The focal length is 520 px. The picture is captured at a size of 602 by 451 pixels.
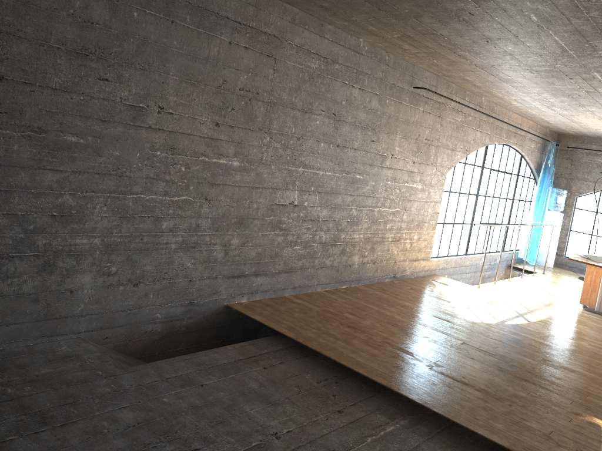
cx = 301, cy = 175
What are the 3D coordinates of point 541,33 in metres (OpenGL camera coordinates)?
(1.78, 1.05, -3.83)

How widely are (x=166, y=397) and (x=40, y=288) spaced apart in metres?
1.04

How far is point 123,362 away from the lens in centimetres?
331

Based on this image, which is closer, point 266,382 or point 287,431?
point 287,431

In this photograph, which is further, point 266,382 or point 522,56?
point 522,56

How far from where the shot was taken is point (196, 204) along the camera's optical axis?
3.89m

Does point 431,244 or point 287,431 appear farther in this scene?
point 431,244

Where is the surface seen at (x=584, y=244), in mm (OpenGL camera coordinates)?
(12616, -3092, -23080)

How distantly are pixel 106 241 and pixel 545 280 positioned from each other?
7098 mm

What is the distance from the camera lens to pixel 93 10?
10.1 ft

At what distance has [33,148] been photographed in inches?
117

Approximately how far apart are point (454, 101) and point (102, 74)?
4433 mm

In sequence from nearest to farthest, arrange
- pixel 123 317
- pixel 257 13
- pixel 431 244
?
pixel 123 317 → pixel 257 13 → pixel 431 244

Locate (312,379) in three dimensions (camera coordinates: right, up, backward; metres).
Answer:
(0.07, -1.32, -3.34)

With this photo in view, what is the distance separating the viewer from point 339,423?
2.85 metres

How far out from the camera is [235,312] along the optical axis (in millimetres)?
4375

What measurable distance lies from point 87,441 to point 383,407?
167 centimetres

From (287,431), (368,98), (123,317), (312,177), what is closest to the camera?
(287,431)

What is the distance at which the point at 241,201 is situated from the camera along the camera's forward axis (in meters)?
4.22

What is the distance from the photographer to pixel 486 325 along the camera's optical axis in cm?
503

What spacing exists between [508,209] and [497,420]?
26.7 metres

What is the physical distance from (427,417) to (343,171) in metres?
2.57

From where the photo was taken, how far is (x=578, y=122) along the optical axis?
801cm
